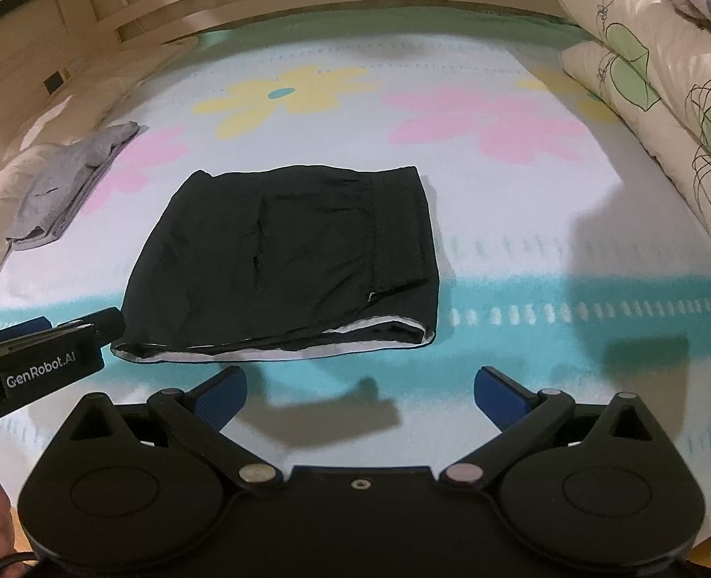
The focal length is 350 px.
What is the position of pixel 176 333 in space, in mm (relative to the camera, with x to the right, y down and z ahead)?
(-144, 35, 255)

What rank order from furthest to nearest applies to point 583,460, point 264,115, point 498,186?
point 264,115, point 498,186, point 583,460

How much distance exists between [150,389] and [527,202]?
419 millimetres

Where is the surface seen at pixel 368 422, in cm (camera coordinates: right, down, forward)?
(0.9, 9.3, 23.2)

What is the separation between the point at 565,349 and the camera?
247 millimetres

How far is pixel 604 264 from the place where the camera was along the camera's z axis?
0.28 m

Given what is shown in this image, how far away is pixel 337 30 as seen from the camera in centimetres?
73.7

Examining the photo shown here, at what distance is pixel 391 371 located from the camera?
25.1cm

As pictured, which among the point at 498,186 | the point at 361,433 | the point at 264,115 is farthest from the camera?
the point at 264,115

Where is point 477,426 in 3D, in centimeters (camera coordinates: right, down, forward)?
(8.6, 9.6, 22.2)

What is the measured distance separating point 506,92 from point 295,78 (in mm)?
384

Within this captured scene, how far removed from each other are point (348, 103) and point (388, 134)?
11.6 centimetres

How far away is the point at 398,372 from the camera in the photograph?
0.823ft

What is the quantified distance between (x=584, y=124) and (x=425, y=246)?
0.39 m

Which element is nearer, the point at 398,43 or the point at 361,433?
the point at 361,433

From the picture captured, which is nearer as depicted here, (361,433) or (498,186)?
(361,433)

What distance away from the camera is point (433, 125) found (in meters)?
0.44

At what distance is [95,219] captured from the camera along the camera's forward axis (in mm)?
422

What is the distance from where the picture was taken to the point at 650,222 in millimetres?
298

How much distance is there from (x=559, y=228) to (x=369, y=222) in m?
0.20

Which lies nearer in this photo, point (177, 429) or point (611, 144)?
point (177, 429)

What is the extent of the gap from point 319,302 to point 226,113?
0.46m

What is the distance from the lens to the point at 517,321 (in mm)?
267
